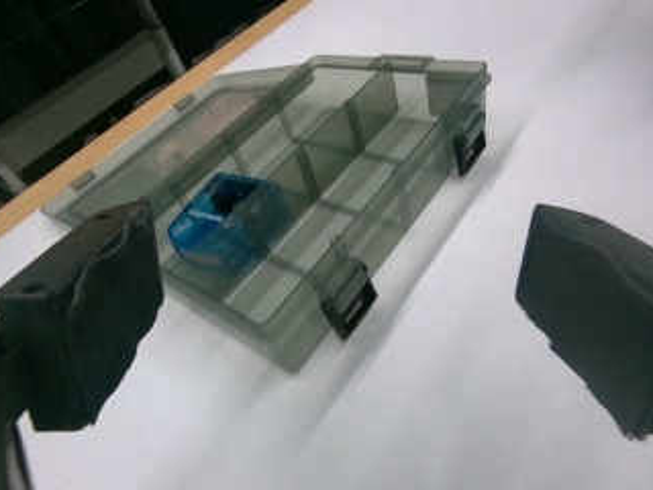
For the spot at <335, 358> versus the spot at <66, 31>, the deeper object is the spot at <66, 31>.
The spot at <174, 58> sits 68.5 inches from the camera.
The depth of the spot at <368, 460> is 6.4 inches.
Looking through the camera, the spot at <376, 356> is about 7.5 inches away.
